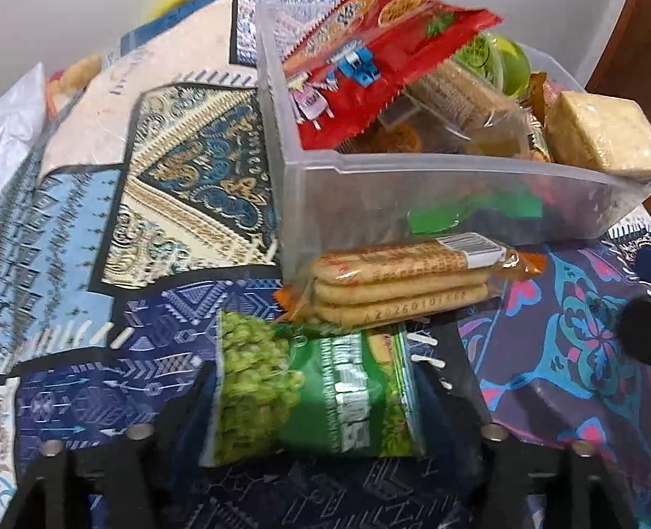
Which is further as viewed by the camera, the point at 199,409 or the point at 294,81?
the point at 294,81

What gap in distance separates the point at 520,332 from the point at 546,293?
1.40 inches

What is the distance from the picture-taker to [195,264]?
145 mm

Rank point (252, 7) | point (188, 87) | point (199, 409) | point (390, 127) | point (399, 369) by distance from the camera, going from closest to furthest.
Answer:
point (199, 409) < point (399, 369) < point (390, 127) < point (188, 87) < point (252, 7)

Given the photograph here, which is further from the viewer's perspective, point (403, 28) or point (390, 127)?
point (390, 127)

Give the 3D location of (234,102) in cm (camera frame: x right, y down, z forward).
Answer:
(-7.0, -12.7, 22.8)

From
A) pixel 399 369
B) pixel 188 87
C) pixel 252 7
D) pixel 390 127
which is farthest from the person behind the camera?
pixel 252 7

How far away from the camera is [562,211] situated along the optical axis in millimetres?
139

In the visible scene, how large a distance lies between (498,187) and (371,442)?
100mm

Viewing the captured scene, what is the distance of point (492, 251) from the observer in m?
0.11

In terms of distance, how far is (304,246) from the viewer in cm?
12.0

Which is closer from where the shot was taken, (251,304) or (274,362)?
(274,362)

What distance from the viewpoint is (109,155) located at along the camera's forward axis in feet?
0.61

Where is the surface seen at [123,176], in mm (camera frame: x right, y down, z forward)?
(-132, -60, 182)

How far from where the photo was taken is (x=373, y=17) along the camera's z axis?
111mm

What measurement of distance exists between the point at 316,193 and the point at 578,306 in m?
0.16

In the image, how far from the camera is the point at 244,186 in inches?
6.93

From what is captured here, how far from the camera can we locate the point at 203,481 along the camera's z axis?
0.09 m

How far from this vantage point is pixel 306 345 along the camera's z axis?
0.342 ft

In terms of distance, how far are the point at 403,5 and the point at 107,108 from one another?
23.1 centimetres

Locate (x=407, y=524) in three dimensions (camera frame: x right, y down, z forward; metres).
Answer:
(0.028, 0.086, 0.082)

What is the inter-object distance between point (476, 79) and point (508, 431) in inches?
5.35

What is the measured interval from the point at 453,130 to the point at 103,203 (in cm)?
19.4
